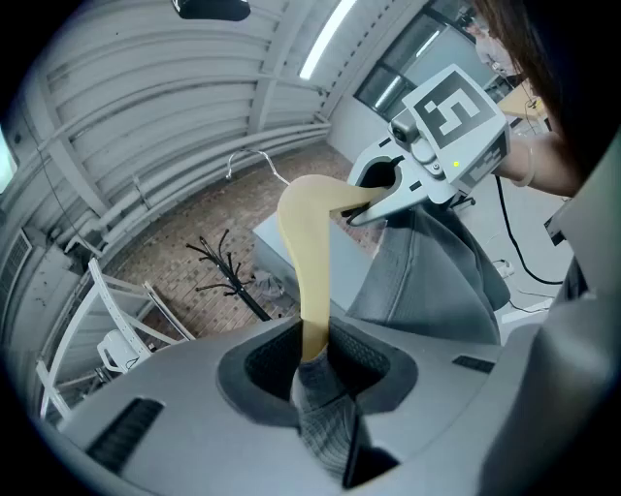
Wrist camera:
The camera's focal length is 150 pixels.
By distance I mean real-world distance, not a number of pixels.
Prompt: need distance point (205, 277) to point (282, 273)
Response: Taking depth into account, point (205, 277) and point (282, 273) are 728 mm apart.

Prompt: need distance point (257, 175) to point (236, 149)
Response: Taking depth into account, point (257, 175) and point (236, 149) are 460 mm apart.

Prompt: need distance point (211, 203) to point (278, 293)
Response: Taking depth into account, point (211, 203) and point (278, 293) are 1295 mm apart.

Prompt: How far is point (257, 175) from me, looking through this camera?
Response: The camera is separated from point (257, 175) by 1801 mm.

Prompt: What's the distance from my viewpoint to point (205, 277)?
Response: As far as I can tell, point (205, 277) is 1098 mm from the camera.

